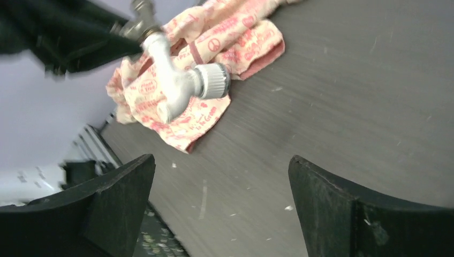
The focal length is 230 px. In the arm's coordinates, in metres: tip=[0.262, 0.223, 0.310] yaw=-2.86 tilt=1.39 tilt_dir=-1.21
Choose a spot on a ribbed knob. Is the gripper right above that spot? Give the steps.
Ribbed knob: at (214, 75)
Where the gripper would land: (293, 218)
Offset right in the image: about -0.020 m
Offset up in the image: about 0.105 m
Image right, in the arm's axes = (cos(yaw), sin(yaw)) = (cos(-2.86), sin(-2.86)) = (-0.961, -0.278)
Image up, in the arm's axes = (-sin(yaw), cos(yaw)) = (0.278, -0.961)
Move = offset right * image right + offset up * image up = -0.020 * (-0.961, -0.278) + 0.105 * (0.278, -0.961) = (0.048, -0.095) m
New position = tip + move = (0.262, 0.223) + (0.048, -0.095) = (0.310, 0.128) m
Length of the move = sqrt(0.048^2 + (-0.095)^2) = 0.106 m
Lined up (within 0.02 m)? 0.106 >= 0.02, so no
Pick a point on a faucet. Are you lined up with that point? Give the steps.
Faucet: at (202, 82)
Where the gripper would land: (293, 218)
Offset right in the image: about -0.031 m
Offset up in the image: about 0.097 m
Image right, in the arm's axes = (cos(yaw), sin(yaw)) = (cos(-2.86), sin(-2.86)) = (-0.961, -0.278)
Image up, in the arm's axes = (-sin(yaw), cos(yaw)) = (0.278, -0.961)
Move = offset right * image right + offset up * image up = -0.031 * (-0.961, -0.278) + 0.097 * (0.278, -0.961) = (0.057, -0.085) m
New position = tip + move = (0.262, 0.223) + (0.057, -0.085) = (0.319, 0.138) m
Length of the move = sqrt(0.057^2 + (-0.085)^2) = 0.102 m
Lined up (within 0.02 m)? 0.102 >= 0.02, so no
